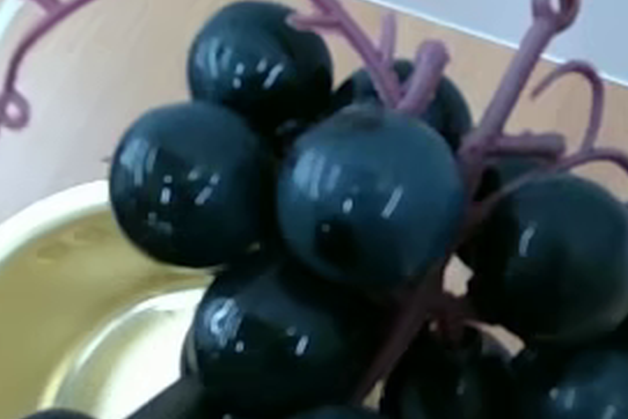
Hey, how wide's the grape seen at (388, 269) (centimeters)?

Around 2.2 cm

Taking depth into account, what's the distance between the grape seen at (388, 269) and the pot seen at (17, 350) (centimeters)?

Around 28.1 cm

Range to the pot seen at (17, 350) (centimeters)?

Around 33.8 cm

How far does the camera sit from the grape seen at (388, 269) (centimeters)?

Around 10.5 cm

